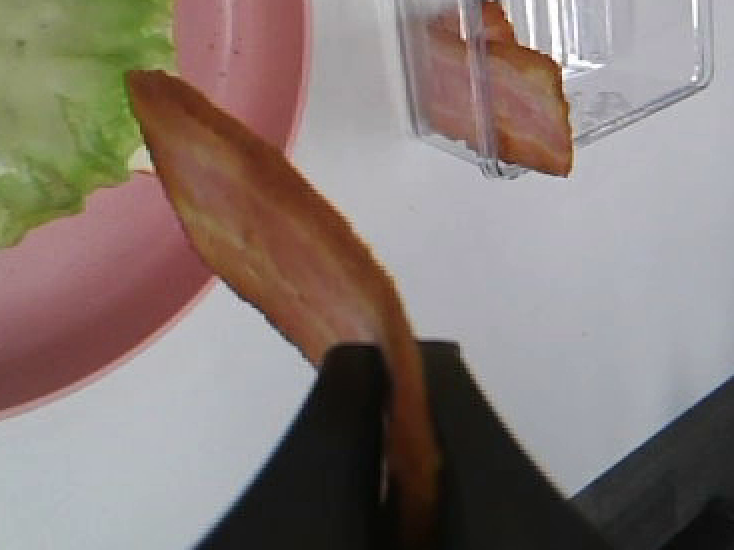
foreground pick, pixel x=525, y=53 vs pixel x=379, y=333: pixel x=379, y=333
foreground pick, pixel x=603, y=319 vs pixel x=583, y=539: pixel x=583, y=539
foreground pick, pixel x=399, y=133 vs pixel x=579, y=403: pixel x=399, y=133
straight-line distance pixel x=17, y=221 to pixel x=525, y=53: 16.7 cm
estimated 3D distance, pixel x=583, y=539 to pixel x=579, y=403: 44.4 cm
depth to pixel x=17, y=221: 27.9 cm
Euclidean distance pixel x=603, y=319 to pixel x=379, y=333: 40.8 cm
